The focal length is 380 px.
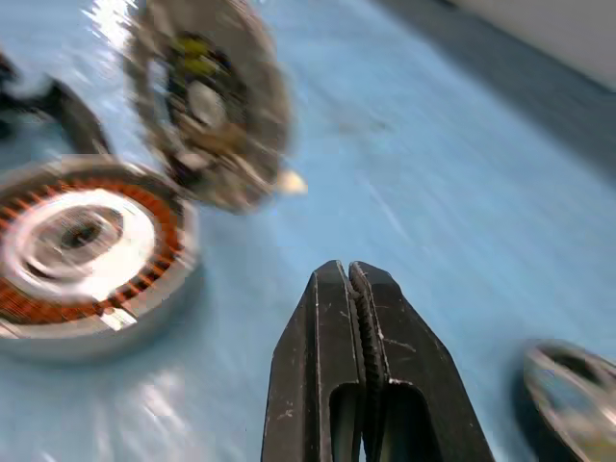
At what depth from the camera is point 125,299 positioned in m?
0.151

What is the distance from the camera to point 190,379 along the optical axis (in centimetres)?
16.2

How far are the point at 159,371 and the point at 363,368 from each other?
127 mm

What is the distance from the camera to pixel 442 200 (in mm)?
283

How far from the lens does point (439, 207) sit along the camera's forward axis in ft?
0.910

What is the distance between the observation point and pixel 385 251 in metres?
0.237

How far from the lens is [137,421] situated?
149 mm

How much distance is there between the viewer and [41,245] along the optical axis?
157 millimetres

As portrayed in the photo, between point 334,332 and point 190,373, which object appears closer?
point 334,332

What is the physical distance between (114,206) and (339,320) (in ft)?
0.460

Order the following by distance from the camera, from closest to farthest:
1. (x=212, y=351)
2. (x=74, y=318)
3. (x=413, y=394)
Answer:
1. (x=413, y=394)
2. (x=74, y=318)
3. (x=212, y=351)

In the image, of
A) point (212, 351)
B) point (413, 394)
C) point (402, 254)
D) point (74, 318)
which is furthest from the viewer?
point (402, 254)

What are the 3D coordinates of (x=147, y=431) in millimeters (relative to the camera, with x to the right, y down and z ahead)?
(-61, 78, 147)

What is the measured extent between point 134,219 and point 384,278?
127 mm

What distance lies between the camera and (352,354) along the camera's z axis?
2.58 inches

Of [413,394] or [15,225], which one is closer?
[413,394]

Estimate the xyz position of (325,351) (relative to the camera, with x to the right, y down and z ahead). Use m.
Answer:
(0.004, 0.020, 0.065)

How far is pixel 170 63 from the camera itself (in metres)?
0.142

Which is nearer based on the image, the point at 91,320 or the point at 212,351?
the point at 91,320

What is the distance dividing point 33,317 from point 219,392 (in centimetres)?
7.8

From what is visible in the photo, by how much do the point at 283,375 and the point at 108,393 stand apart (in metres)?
0.123

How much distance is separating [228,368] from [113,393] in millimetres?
47

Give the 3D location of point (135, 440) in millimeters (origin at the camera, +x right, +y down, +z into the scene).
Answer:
(-65, 80, 144)
